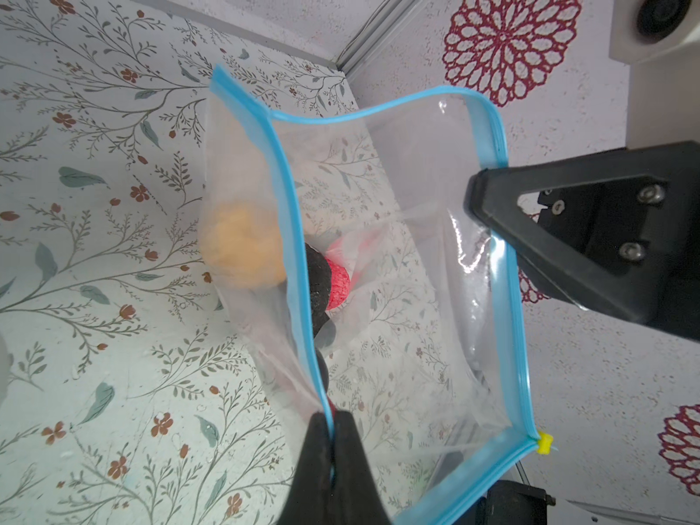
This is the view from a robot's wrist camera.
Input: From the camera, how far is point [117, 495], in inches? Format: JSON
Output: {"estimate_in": 8.2}
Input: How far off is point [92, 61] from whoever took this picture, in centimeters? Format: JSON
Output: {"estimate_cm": 28.1}
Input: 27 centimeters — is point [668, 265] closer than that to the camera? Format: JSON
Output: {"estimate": true}
